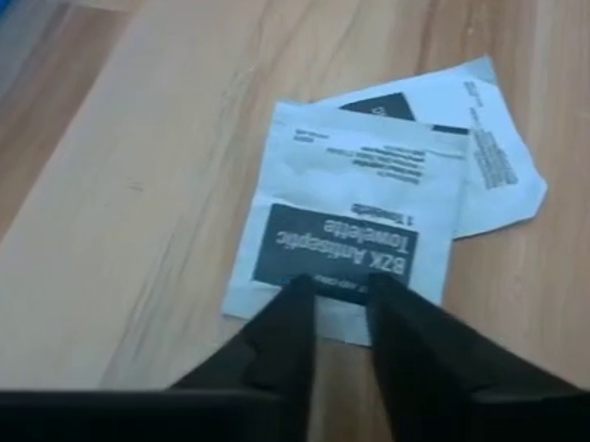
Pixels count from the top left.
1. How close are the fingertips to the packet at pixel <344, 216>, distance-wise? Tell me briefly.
roughly 0.023 m
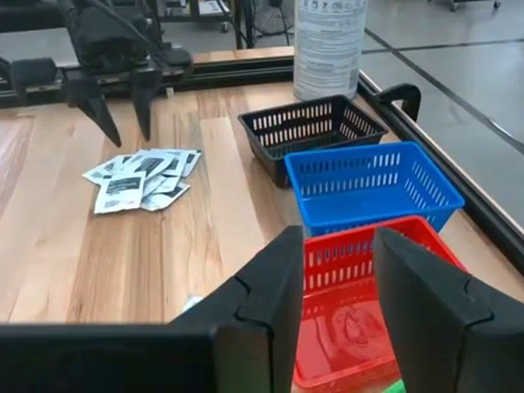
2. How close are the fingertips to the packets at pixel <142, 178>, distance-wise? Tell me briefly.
roughly 0.409 m
